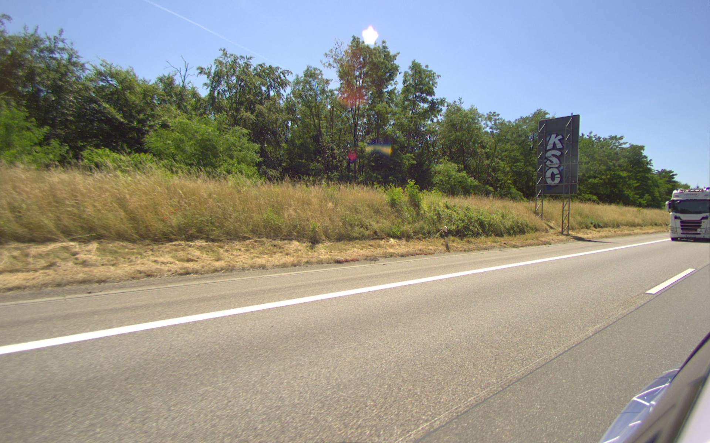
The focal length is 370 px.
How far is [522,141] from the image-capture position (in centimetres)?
4870

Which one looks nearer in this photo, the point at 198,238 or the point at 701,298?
the point at 701,298

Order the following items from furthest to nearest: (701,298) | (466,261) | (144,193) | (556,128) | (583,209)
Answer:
1. (583,209)
2. (556,128)
3. (466,261)
4. (144,193)
5. (701,298)

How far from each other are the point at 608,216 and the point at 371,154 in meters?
24.8

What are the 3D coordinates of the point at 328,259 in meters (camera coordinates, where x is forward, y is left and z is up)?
(11.81, 0.70, -1.31)

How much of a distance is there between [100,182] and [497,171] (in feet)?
185

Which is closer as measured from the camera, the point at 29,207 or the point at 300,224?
the point at 29,207

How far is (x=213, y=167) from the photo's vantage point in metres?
22.8

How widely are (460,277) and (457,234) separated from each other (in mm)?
10342

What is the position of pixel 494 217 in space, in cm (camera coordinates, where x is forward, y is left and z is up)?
(2224, -877, -4)

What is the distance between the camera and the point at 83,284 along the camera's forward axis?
24.9 ft

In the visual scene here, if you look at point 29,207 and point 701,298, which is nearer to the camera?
point 701,298

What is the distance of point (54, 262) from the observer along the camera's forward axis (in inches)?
324

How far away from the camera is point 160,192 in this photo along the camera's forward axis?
460 inches

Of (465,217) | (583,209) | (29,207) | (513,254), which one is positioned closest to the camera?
(29,207)

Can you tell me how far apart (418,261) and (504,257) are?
12.3ft

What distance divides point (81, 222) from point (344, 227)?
8837mm

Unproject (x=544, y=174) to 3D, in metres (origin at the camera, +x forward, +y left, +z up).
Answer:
(30.00, -15.87, 3.41)

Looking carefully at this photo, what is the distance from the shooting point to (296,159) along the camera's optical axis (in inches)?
1457

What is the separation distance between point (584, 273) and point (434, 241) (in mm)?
7673

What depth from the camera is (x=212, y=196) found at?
499 inches

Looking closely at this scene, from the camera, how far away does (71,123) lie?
29981 millimetres

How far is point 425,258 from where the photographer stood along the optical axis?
43.3 feet
